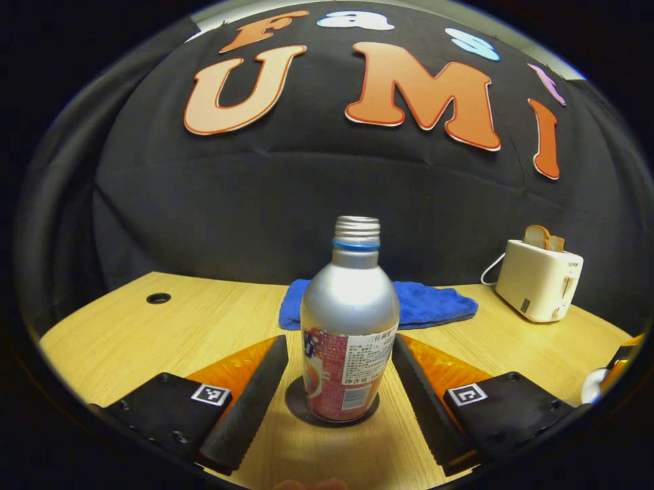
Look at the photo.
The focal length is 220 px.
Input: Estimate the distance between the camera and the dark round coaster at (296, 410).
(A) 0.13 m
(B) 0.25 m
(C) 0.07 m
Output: A
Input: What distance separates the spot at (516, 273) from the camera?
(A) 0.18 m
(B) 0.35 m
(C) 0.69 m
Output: B
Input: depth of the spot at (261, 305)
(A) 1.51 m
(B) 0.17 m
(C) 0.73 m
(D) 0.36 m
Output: D
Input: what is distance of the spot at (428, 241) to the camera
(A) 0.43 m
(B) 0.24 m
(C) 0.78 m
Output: A
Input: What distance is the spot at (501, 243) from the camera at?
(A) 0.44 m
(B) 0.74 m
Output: A
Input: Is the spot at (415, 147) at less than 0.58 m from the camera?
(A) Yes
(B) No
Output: A
